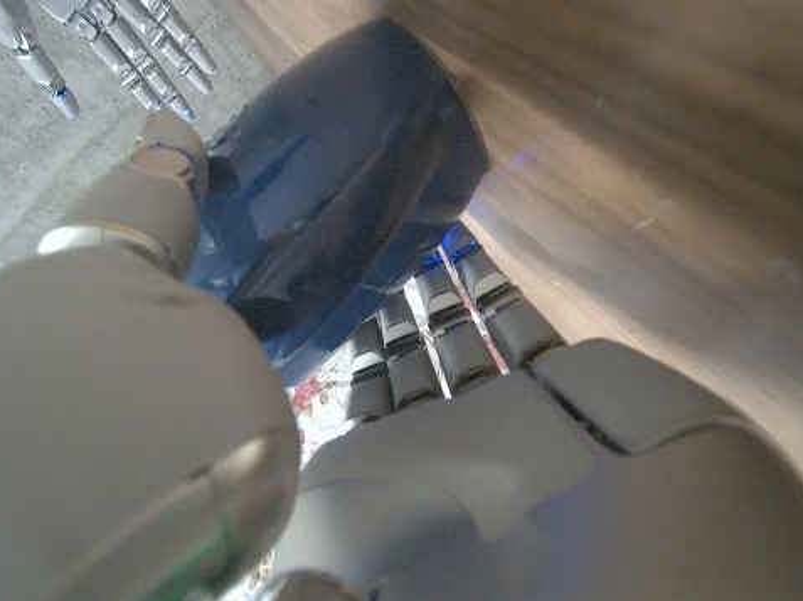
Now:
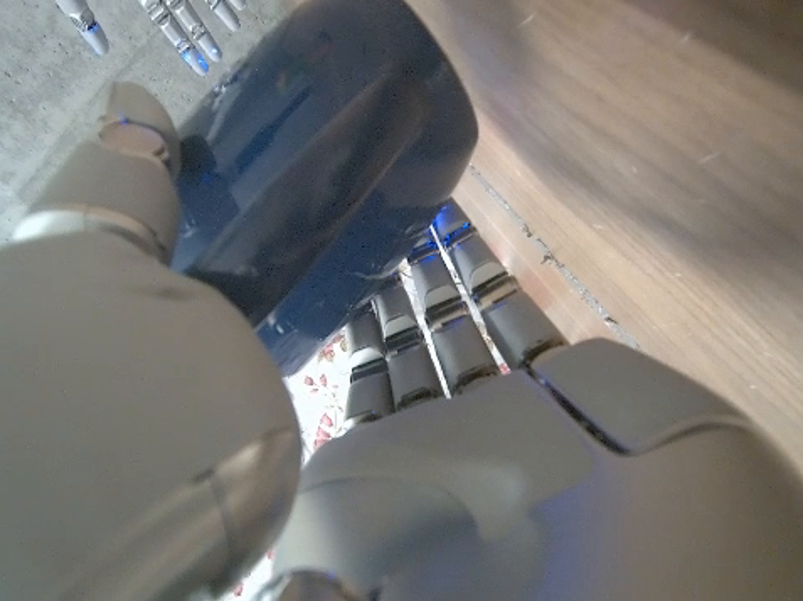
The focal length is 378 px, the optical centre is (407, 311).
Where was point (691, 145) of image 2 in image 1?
[628, 212]
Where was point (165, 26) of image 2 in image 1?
[137, 90]
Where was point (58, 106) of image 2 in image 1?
[39, 166]
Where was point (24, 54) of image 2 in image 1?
[7, 118]
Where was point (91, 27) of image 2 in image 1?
[61, 93]
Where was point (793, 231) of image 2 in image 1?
[743, 305]
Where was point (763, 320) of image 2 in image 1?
[729, 391]
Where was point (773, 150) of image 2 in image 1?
[708, 223]
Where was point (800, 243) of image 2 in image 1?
[751, 318]
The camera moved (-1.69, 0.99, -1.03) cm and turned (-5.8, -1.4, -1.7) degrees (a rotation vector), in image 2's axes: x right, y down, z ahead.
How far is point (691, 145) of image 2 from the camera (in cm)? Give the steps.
Match in image 1: (628, 212)
Lens distortion: small, but non-square pixels can throw off triangulation
Depth ≈ 9.5 cm
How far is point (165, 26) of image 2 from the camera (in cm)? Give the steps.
Match in image 1: (137, 90)
Lens distortion: small, but non-square pixels can throw off triangulation
Depth ≈ 38.1 cm
